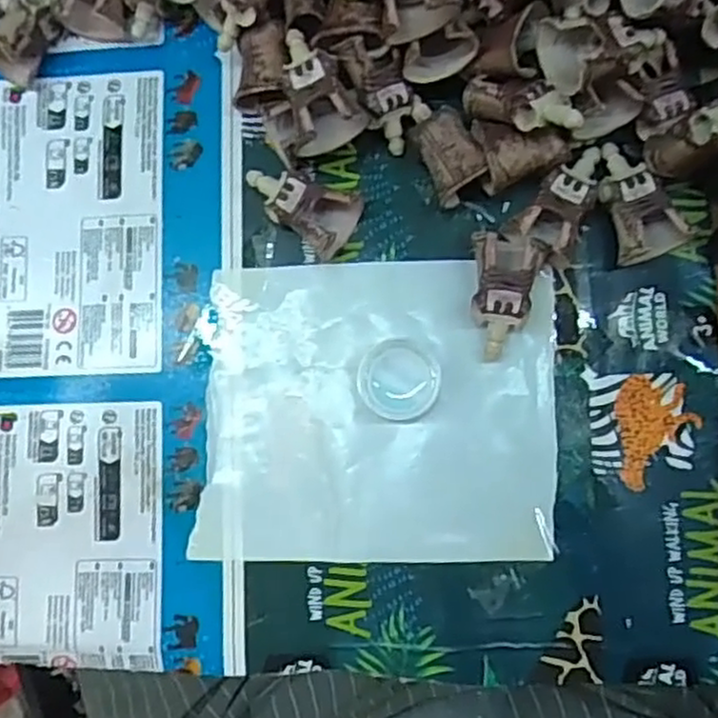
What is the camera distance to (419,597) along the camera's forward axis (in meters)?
0.289

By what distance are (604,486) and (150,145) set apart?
240mm

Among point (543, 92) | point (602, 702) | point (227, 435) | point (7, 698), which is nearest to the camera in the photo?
point (543, 92)

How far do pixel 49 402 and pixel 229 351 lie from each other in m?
0.082

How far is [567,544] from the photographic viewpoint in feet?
0.946

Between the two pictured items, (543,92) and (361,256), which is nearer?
(543,92)

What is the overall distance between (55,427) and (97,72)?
15.9cm

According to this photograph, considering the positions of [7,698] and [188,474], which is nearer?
[188,474]

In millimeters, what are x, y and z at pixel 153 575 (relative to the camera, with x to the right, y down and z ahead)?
(-86, 90, 305)

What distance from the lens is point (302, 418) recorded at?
0.994 feet

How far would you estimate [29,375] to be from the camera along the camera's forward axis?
31.8 cm

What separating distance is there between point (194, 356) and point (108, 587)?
10.3 cm

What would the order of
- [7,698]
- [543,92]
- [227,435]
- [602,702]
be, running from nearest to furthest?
[543,92], [227,435], [602,702], [7,698]

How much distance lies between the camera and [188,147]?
0.320 metres

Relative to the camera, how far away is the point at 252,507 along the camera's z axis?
11.88 inches

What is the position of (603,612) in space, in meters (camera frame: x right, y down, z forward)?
(0.095, 0.099, 0.285)

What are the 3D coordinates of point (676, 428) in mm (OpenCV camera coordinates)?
(126, 27, 290)

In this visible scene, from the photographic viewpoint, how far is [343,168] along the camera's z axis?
0.314m

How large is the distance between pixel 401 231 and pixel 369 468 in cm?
9.9

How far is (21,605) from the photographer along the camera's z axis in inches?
12.14

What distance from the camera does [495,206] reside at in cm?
30.7

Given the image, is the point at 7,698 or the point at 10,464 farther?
the point at 7,698

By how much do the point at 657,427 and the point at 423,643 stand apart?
126 mm
